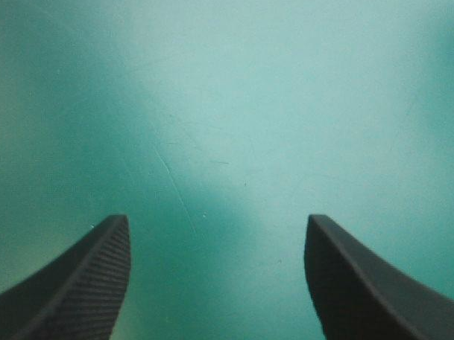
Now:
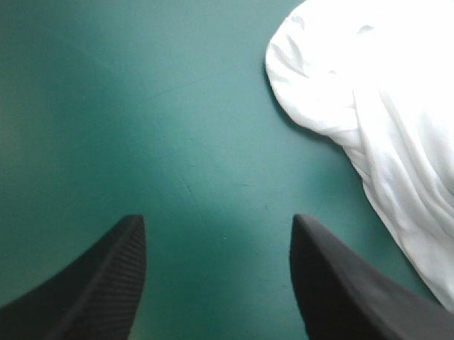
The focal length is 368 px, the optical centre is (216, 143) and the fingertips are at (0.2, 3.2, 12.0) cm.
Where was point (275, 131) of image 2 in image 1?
[255, 107]
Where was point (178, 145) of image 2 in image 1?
[157, 121]
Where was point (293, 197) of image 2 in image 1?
[273, 174]
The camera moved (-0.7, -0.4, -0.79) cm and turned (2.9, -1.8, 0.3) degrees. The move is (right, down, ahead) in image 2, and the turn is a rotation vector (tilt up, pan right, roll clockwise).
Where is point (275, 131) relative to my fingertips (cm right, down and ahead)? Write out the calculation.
Same point in image 1: (255, 107)
Lens distortion: small
Corrected for the turn = (255, 107) rotated by (-2.9, 1.8, -0.3) degrees = (266, 125)
Shift in x = 266 − 275 = -9 px, too small to triangulate
Estimated depth ≈ 31.1 cm
Right of the camera = (x − centre x) × depth ÷ focal length = (275 − 216) × 31.1 ÷ 368 = 5.0 cm
Down from the camera = (y − centre y) × depth ÷ focal length = (131 − 143) × 31.1 ÷ 368 = -1.0 cm
Offset = (right, down, depth) − fingertips = (5.0, -1.0, 31.1) − (0.2, 3.2, 12.0) = (4.8, -4.2, 19.1) cm
Between the fingers? no
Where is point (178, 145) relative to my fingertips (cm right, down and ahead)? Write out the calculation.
Same point in image 1: (157, 121)
Lens distortion: small
Corrected for the turn = (157, 121) rotated by (-2.9, 1.8, -0.3) degrees = (169, 140)
Shift in x = 169 − 178 = -9 px, too small to triangulate
Estimated depth ≈ 31.0 cm
Right of the camera = (x − centre x) × depth ÷ focal length = (178 − 216) × 31.0 ÷ 368 = -3.2 cm
Down from the camera = (y − centre y) × depth ÷ focal length = (145 − 143) × 31.0 ÷ 368 = 0.2 cm
Offset = (right, down, depth) − fingertips = (-3.2, 0.2, 31.0) − (0.2, 3.2, 12.0) = (-3.4, -3.0, 19.0) cm
Between the fingers? no
